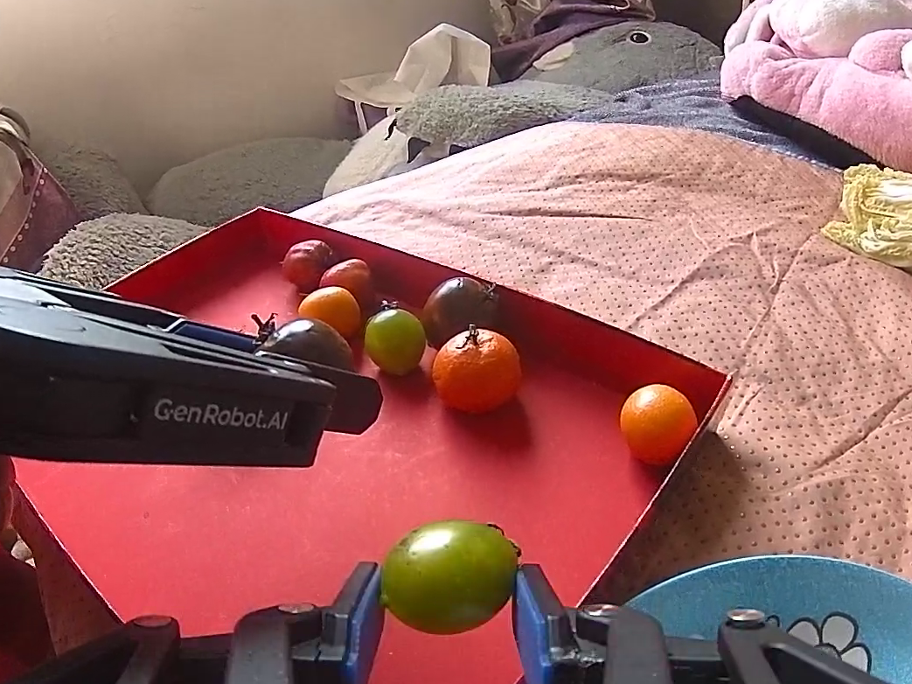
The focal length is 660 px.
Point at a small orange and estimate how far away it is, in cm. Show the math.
Location: (657, 417)
Edges: (634, 456), (677, 390)
Span in pixels = √((677 - 634)² + (456 - 390)²) = 79 px
Real span ≈ 3.4 cm
Depth = focal length × real span / span in pixels = 660 × 3.4 / 79 = 28.4 cm
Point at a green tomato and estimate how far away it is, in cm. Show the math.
Location: (448, 575)
Edges: (450, 520), (450, 634)
Span in pixels = 634 - 520 = 114 px
Real span ≈ 2.4 cm
Depth = focal length × real span / span in pixels = 660 × 2.4 / 114 = 13.9 cm
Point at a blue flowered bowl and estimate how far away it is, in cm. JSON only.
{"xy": [870, 618], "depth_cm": 19.9}
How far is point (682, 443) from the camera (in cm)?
25.9
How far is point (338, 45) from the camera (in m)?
1.268
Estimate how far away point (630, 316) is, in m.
0.360
